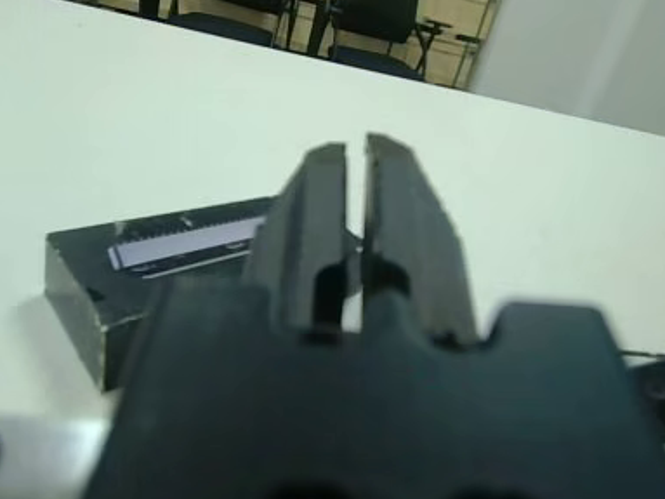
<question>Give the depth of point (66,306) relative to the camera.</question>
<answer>About 17 cm.</answer>
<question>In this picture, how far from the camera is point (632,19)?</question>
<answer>Roughly 250 cm from the viewpoint.</answer>
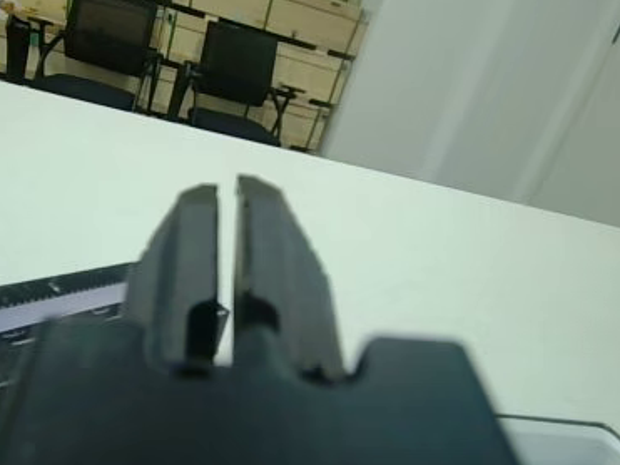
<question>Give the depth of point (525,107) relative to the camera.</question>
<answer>About 302 cm.</answer>
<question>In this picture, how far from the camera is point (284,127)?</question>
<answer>Roughly 303 cm from the viewpoint.</answer>
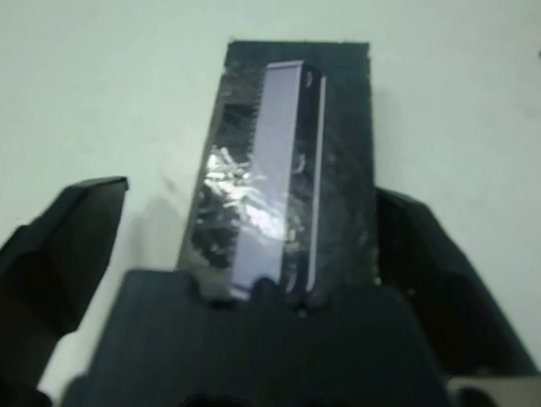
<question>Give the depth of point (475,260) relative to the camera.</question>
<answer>About 11 cm.</answer>
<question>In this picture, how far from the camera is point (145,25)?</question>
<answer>Roughly 17 cm from the viewpoint.</answer>
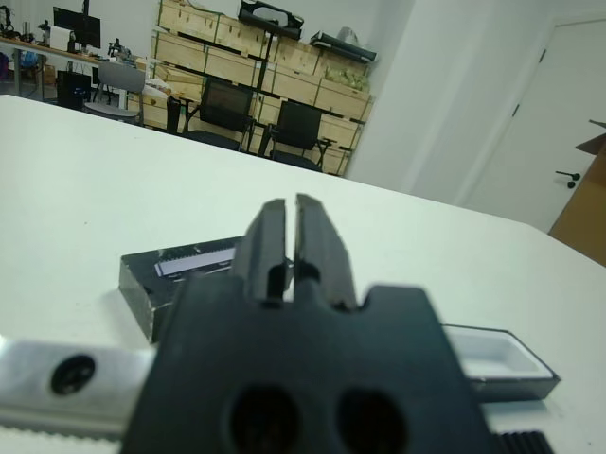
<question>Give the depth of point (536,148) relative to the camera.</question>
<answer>About 227 cm.</answer>
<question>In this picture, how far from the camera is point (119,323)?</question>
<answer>Roughly 16 cm from the viewpoint.</answer>
